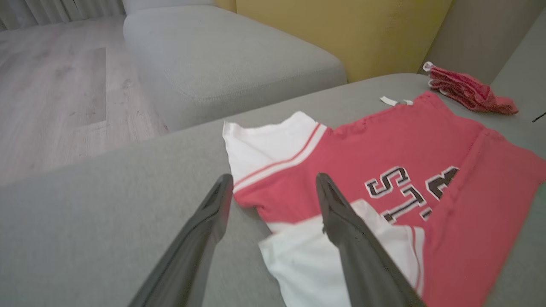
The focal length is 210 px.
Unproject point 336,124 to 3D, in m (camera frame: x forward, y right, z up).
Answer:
(0.333, 0.102, 0.061)

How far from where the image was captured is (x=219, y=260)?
17.7 cm

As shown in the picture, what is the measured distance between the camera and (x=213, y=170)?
0.252 meters

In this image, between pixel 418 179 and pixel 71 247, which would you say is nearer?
pixel 71 247

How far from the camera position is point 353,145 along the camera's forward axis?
0.945 ft

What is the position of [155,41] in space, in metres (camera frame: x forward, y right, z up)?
(0.700, -0.403, 0.415)

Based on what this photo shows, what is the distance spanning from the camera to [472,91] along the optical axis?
385 millimetres

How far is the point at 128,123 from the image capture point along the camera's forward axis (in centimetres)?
93.0

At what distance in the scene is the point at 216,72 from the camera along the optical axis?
52.0 centimetres

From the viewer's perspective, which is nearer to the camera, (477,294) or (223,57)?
(477,294)

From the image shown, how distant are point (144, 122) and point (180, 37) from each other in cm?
44.4

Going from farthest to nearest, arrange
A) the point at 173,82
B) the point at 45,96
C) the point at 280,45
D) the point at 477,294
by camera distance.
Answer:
the point at 45,96
the point at 280,45
the point at 173,82
the point at 477,294

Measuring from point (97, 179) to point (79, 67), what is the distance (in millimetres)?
1694

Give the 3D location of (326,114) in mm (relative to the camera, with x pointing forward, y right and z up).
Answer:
(356, 92, 82)

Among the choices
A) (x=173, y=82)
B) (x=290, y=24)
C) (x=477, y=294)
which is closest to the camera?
(x=477, y=294)

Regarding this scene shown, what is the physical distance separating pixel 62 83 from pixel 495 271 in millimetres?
1857

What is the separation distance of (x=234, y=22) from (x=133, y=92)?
690 millimetres

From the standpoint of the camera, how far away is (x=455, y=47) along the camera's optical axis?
0.686m

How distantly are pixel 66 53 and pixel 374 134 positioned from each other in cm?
228.4

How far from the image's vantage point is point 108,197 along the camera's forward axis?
22.4 centimetres

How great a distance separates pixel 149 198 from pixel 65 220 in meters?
0.083

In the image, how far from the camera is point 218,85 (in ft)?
1.621

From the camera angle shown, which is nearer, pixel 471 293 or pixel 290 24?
pixel 471 293
